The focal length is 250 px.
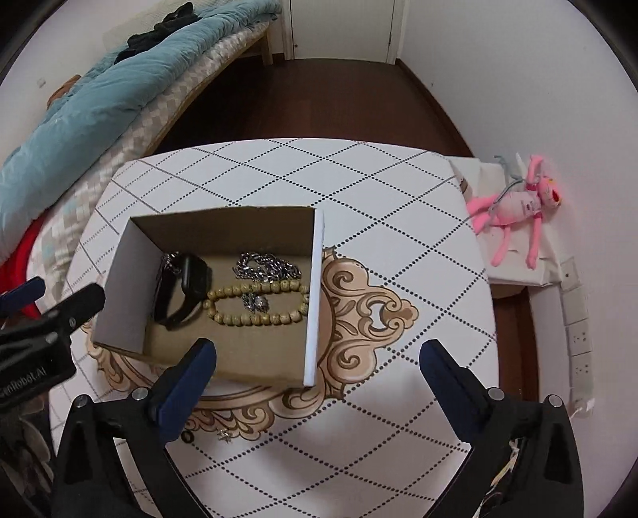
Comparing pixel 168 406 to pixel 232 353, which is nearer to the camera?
pixel 168 406

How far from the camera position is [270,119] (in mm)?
1020

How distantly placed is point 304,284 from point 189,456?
19.5 centimetres

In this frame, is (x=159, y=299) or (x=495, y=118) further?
(x=495, y=118)

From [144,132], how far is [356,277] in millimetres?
545

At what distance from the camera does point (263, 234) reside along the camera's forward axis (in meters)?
0.196

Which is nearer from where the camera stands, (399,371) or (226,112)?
(399,371)

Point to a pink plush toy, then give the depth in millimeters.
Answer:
[518,207], 477 millimeters

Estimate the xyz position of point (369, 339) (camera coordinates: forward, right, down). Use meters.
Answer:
(0.197, 0.044, 0.057)

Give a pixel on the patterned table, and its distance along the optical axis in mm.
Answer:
(359, 179), 269 mm

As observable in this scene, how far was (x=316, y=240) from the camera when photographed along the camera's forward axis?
15.5 centimetres

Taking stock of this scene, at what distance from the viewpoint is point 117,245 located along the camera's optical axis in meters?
0.158

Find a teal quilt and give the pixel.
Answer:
[100, 88]

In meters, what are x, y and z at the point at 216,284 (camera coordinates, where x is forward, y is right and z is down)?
(0.215, -0.093, 0.013)

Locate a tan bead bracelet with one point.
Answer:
(255, 319)

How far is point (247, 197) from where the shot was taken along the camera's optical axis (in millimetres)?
260

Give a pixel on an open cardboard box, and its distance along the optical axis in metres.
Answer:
[223, 227], 0.186 metres

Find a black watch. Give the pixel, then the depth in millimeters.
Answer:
[191,275], 190 millimeters

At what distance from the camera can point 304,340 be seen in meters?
0.195

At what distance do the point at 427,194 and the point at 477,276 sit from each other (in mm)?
112

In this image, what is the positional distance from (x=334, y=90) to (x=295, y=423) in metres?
1.551

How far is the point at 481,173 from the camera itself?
0.581 metres

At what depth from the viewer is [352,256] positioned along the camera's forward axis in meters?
0.228
